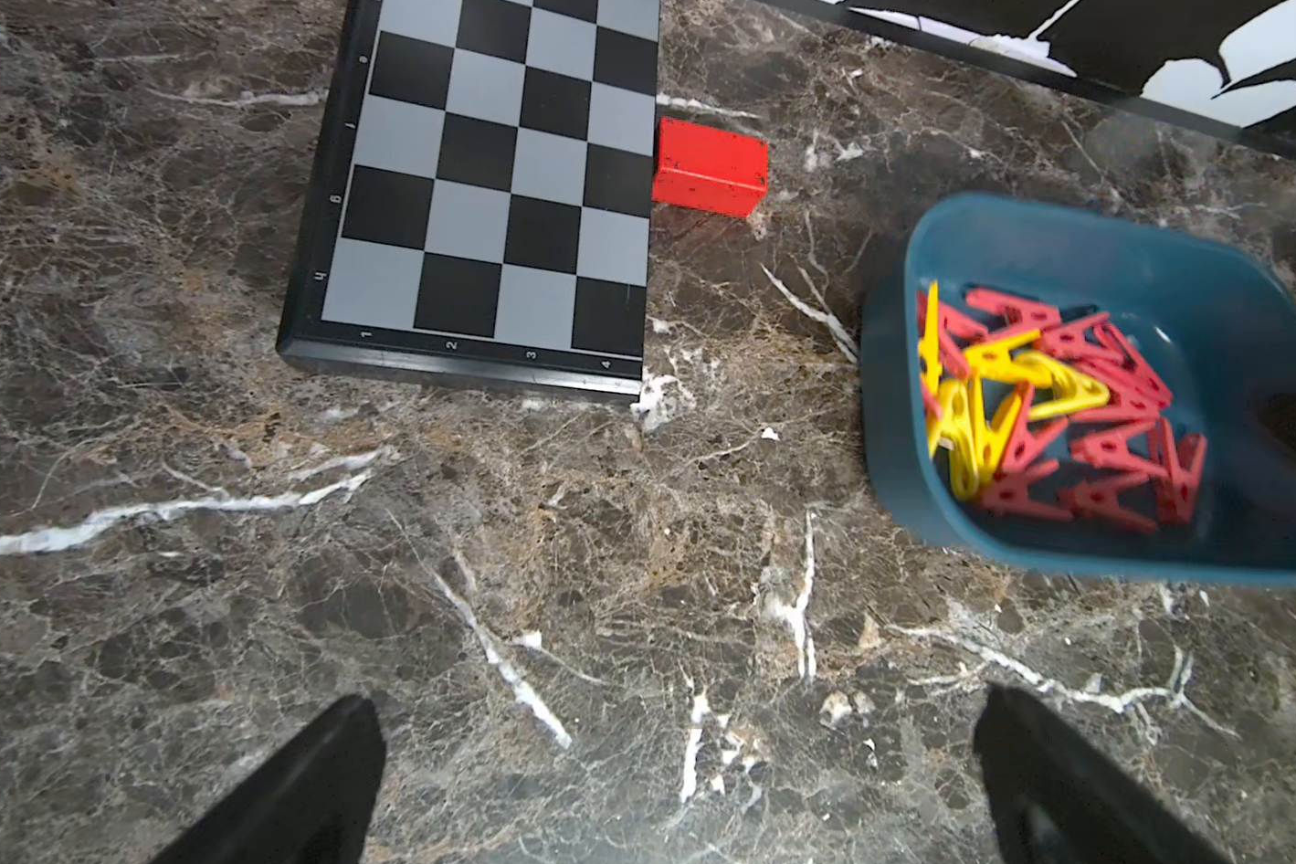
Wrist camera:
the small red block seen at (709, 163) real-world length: 2 in
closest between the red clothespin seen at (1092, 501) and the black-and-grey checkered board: The black-and-grey checkered board
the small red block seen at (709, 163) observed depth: 12 in
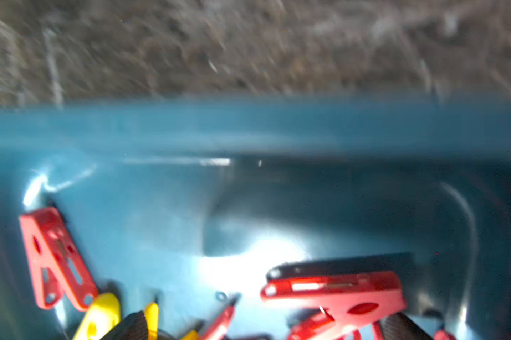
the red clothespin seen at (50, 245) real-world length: 2 in
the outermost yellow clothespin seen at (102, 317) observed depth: 5 in
